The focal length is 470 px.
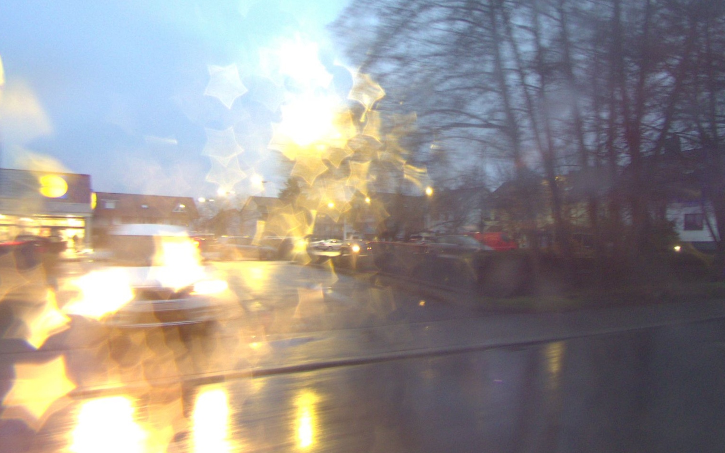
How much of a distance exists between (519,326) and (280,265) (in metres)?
12.6

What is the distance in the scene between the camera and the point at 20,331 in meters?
7.18

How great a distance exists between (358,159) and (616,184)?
8593 mm

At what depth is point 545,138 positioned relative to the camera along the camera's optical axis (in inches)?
526

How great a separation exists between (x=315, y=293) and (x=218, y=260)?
3.83m

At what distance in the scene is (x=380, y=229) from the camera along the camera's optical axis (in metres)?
18.3

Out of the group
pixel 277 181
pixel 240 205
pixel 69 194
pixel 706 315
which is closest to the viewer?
pixel 706 315

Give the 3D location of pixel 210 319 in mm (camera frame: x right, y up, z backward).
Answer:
(-2376, -1400, -7459)

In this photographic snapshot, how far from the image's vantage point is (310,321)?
8.54m

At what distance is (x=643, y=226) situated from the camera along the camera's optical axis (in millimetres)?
15358

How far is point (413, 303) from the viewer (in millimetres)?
10415

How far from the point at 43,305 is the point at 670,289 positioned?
1424 cm

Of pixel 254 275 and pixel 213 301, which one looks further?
pixel 254 275

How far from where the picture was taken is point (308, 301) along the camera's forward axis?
33.7 feet

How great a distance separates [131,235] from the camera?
8.54 m

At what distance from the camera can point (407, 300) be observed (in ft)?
34.9

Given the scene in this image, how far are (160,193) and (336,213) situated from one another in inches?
535

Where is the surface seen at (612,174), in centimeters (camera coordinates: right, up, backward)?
(805, 161, -1465)

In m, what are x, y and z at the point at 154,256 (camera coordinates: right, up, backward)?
(-3.06, -0.43, -7.13)

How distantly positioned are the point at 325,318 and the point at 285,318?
73cm

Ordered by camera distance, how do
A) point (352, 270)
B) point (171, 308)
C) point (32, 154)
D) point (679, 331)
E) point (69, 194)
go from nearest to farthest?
point (171, 308), point (679, 331), point (32, 154), point (352, 270), point (69, 194)

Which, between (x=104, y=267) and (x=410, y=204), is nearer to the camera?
(x=104, y=267)

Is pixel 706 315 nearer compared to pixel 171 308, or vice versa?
pixel 171 308
